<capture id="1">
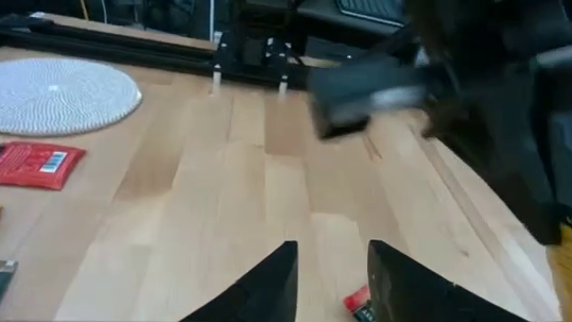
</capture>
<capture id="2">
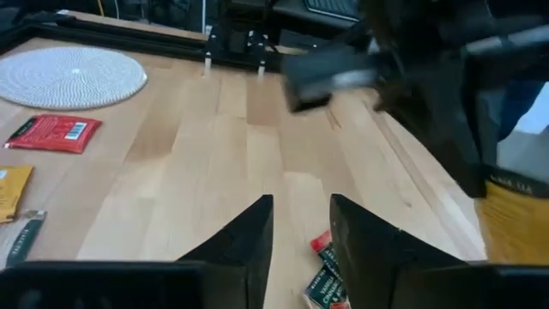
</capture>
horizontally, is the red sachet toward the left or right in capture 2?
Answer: left
